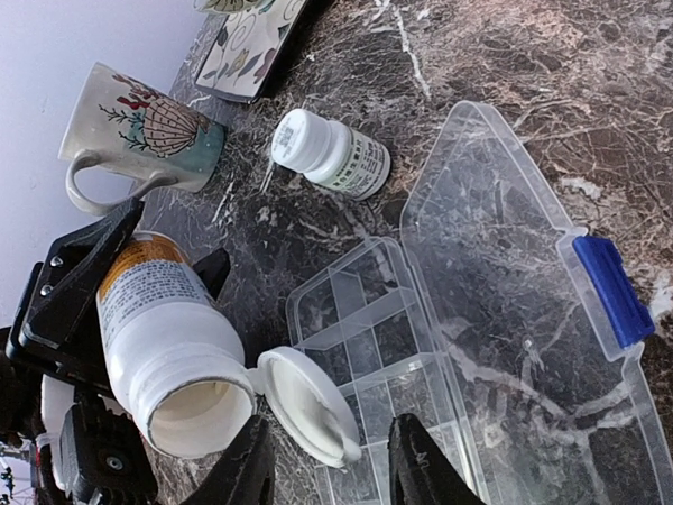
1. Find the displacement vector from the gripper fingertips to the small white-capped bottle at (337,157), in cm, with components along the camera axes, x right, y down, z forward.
0.2, -8.5, 6.4
